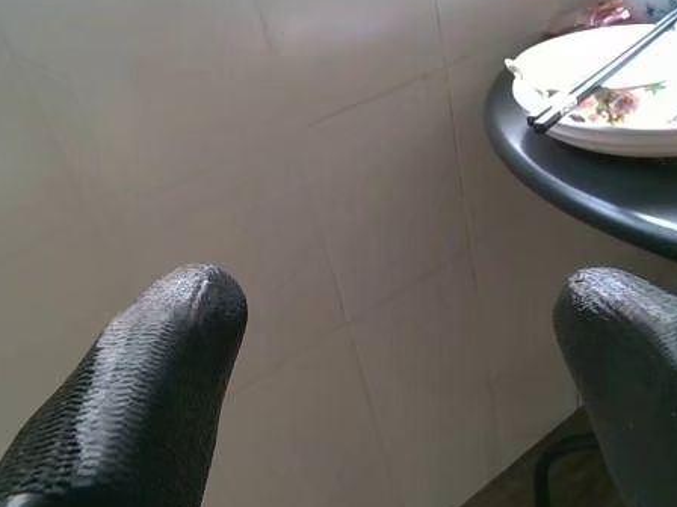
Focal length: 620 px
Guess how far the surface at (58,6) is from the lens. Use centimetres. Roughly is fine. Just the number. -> 41
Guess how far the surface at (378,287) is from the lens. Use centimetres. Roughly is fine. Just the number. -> 67
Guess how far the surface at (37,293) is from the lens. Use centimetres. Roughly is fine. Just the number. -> 47
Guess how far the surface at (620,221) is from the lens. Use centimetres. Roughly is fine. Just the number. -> 35
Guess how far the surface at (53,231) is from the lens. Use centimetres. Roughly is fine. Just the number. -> 46
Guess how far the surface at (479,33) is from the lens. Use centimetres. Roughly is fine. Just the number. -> 61
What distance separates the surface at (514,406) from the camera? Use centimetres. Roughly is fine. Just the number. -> 90
